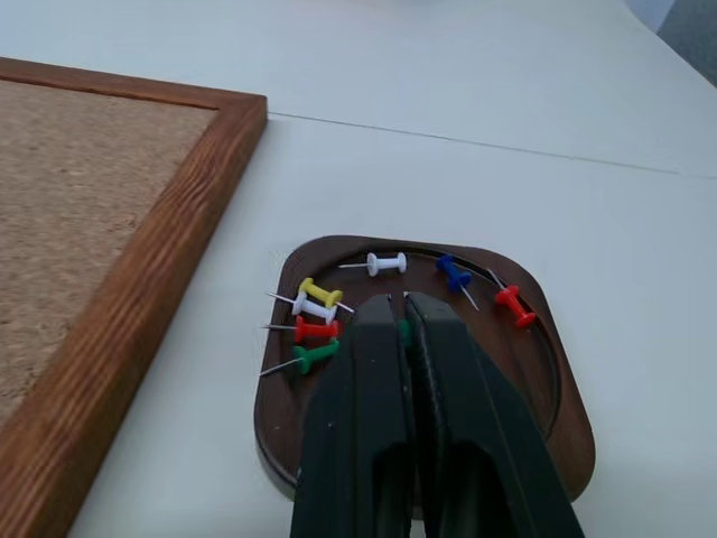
Query: Say which is more distant from the camera: point column 154, row 212 or the tray near column 560, row 430.
Result: point column 154, row 212
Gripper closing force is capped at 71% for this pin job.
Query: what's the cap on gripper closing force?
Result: 71%
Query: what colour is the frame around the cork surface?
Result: brown
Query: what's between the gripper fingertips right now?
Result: something green, probably a pushpin
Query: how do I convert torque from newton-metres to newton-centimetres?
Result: Multiply the newton-metre value by 100 to get newton-centimetres.
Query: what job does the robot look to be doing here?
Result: It seems to be picking up pushpins, probably to put them on the corkboard.
